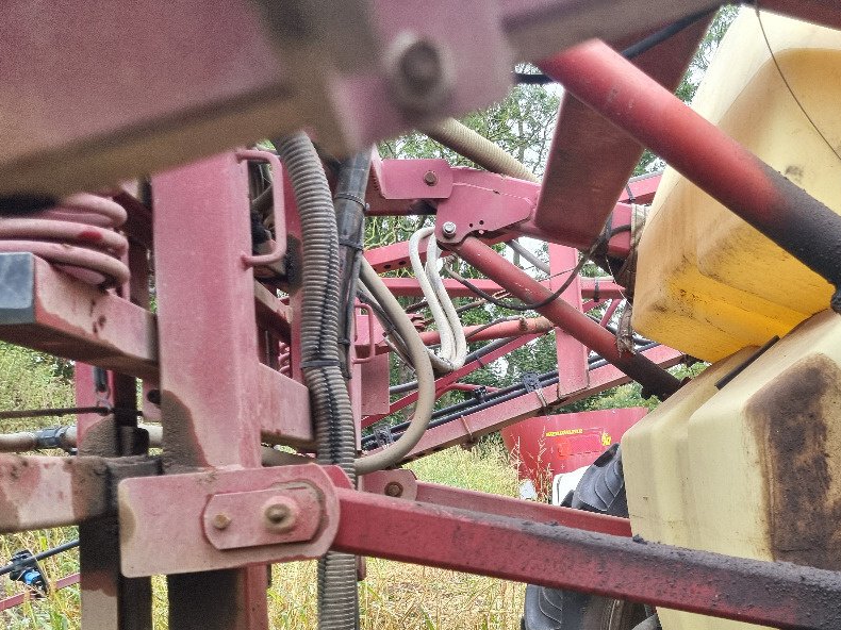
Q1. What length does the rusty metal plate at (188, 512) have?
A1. Probably 0.27 meters.

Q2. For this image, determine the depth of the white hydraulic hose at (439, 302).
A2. 2.65 meters, roughly.

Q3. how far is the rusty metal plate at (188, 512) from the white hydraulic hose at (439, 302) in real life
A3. Estimated: 1.17 meters.

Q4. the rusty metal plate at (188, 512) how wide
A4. Approximately 0.12 meters.

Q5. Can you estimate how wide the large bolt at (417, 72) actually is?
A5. My estimate is 0.04 meters.

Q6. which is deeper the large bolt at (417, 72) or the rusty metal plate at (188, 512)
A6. It's the rusty metal plate.

